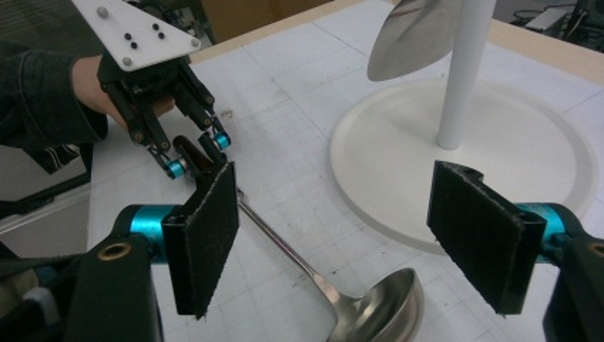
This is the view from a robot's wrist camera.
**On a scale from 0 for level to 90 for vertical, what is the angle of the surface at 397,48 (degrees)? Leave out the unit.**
70

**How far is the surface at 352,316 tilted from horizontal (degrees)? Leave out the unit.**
13

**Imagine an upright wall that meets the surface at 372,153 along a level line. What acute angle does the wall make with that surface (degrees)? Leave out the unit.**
89

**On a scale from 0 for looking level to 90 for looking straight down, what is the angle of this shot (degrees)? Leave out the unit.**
45

